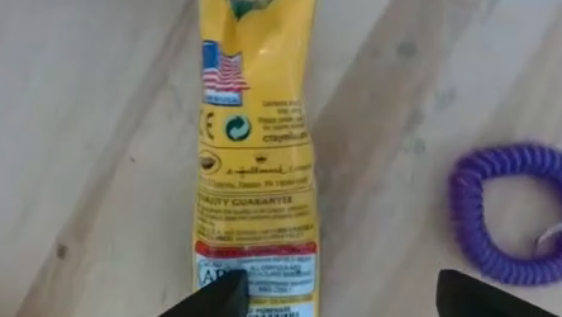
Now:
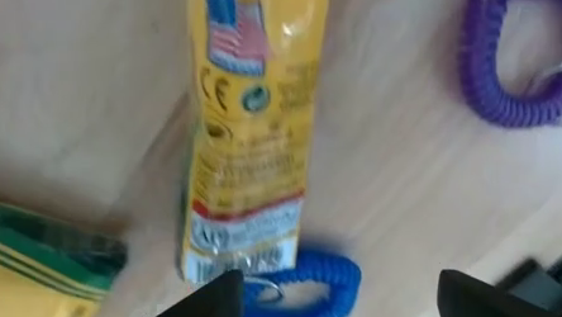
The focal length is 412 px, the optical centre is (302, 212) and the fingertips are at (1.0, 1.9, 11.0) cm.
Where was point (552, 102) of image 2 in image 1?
out of view
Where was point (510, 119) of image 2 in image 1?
[521, 279]
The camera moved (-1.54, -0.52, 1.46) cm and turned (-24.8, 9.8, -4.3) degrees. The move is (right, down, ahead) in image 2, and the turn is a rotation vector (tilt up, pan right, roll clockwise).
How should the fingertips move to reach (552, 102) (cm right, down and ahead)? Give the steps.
In image 1: out of view, so can't triangulate
Depth by eye ≈ 12.4 cm
Right of the camera = (x - centre x) × depth / focal length = (552 - 302) × 12.4 / 412 = 7.5 cm
Down from the camera = (y - centre y) × depth / focal length = (102 - 212) × 12.4 / 412 = -3.3 cm
From the fingertips = (right, down, depth) - fingertips = (7.5, -3.3, 12.4) - (1.0, 1.9, 11.0) = (6.5, -5.2, 1.4) cm
Between the fingers? no
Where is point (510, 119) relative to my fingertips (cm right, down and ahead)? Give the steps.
In image 1: (521, 279)
Lens distortion: small
Corrected for the turn = (521, 279) rotated by (24.8, -9.8, 4.3) degrees = (441, 112)
Disparity in x = 441 - 510 = -69 px
Pixels from centre = 441 - 302 = 139 px
Depth = (focal length × move right - pixels from centre × move ahead) / disparity = (412 × (-1.54) - 139 × 1.46) / (-69) = (-634.48 - 202.94) / (-69) = -837.42 / (-69) = 12.1 cm
Right of the camera = (x - centre x) × depth / focal length = (510 - 302) × 12.1 / 412 = 6.1 cm
Down from the camera = (y - centre y) × depth / focal length = (119 - 212) × 12.1 / 412 = -2.7 cm
From the fingertips = (right, down, depth) - fingertips = (6.1, -2.7, 12.1) - (1.0, 1.9, 11.0) = (5.1, -4.6, 1.1) cm
Between the fingers? no
